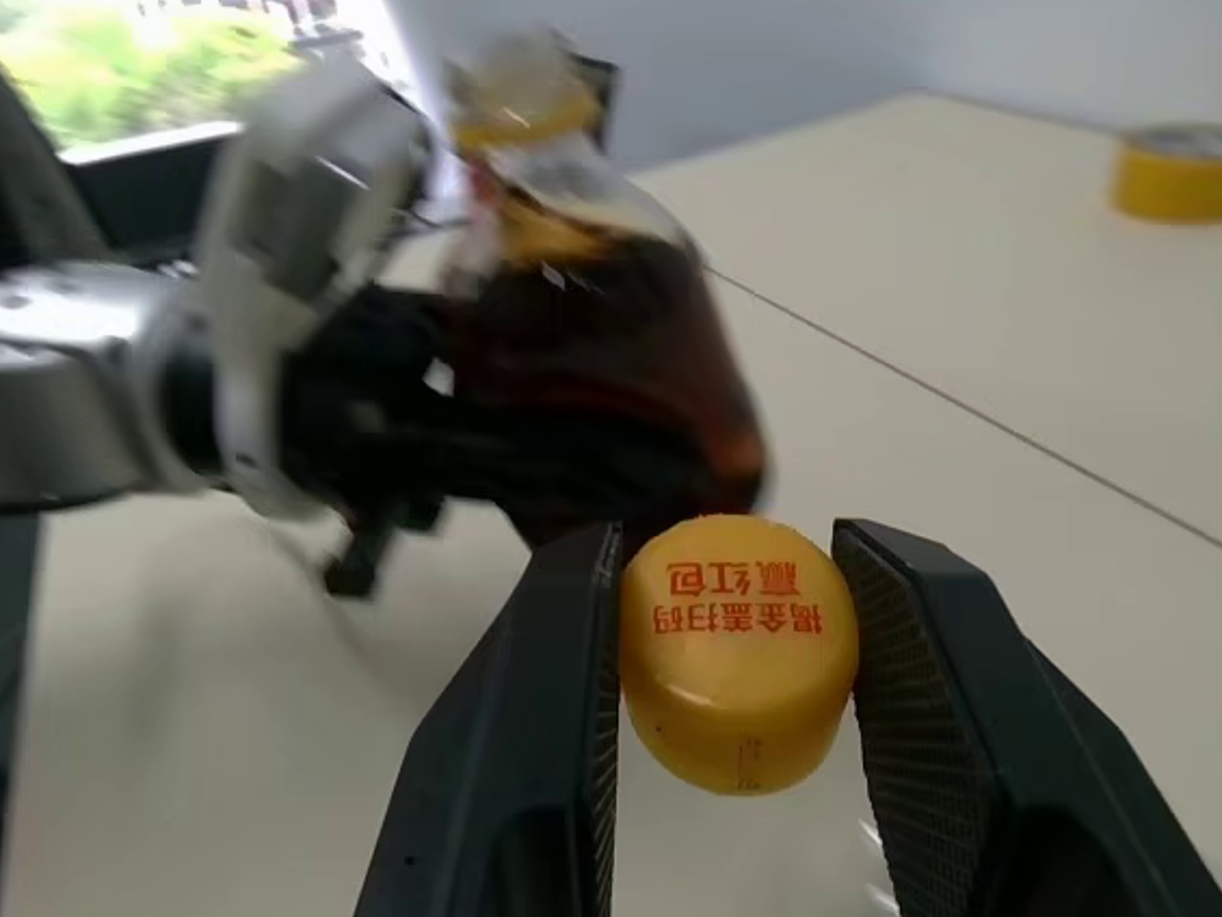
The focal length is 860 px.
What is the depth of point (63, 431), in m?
0.225
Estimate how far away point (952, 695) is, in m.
0.067
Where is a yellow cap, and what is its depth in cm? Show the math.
Location: (738, 645)
Endpoints: (739, 515), (739, 794)
Apparent size = 794 - 515 = 279 px
Physical size ≈ 2.9 cm
Distance = focal length * physical size / apparent size = 860 * 2.9 / 279 = 8.9 cm
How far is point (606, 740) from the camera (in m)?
0.069
